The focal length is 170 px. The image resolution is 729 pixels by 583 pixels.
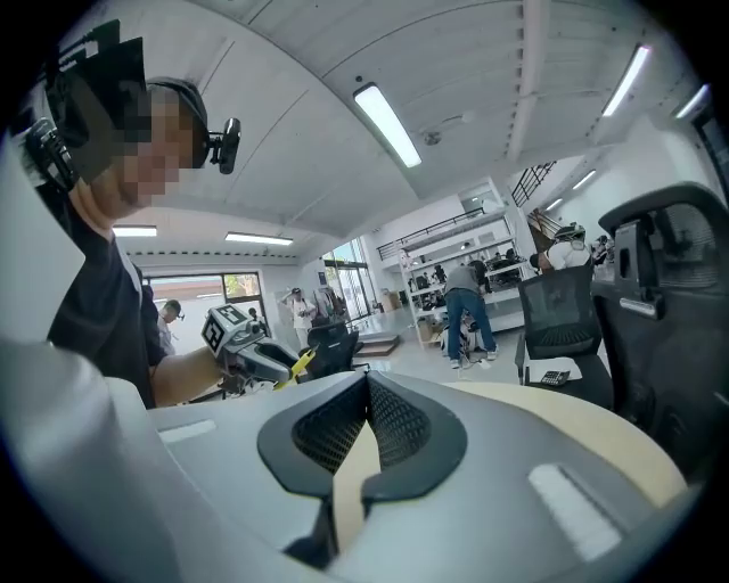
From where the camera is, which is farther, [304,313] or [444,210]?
[444,210]

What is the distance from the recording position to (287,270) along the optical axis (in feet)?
15.096

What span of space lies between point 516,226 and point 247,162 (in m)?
3.873

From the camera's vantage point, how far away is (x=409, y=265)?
290.6 centimetres

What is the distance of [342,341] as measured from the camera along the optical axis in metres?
1.319

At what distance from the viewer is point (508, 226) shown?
7.770 feet

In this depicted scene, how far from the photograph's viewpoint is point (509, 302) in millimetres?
3181

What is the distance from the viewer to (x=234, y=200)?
190.3cm

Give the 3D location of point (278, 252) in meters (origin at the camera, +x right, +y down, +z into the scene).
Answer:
(-2.349, -0.960, 4.211)

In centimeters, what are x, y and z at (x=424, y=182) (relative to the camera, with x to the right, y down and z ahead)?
(105.7, -195.2, 279.2)

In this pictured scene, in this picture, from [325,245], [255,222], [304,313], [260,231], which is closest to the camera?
[255,222]

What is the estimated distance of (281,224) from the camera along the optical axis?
8.796ft

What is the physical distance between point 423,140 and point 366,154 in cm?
77.7

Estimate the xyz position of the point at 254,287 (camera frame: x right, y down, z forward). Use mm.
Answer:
(-2944, -21, 4027)

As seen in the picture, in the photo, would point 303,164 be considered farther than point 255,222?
No

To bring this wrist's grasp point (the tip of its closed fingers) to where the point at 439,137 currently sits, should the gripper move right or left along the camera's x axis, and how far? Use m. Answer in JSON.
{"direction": "right", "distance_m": 0.751}

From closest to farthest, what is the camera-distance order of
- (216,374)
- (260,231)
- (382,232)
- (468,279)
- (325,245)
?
1. (216,374)
2. (468,279)
3. (260,231)
4. (325,245)
5. (382,232)

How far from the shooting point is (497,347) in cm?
177.7

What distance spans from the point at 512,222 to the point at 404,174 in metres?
1.960

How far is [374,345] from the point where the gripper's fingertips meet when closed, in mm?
3653

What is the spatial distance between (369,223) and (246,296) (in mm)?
3518

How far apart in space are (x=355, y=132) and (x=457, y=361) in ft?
9.665

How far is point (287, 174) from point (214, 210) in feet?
3.620

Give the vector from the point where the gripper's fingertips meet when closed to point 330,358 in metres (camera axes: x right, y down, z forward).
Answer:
(-0.281, 0.505, 1.191)

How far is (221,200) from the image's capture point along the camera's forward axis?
178.0 centimetres

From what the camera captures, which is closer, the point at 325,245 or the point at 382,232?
the point at 325,245

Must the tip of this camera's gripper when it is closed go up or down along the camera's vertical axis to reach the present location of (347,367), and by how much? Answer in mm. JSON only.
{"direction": "down", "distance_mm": 692}
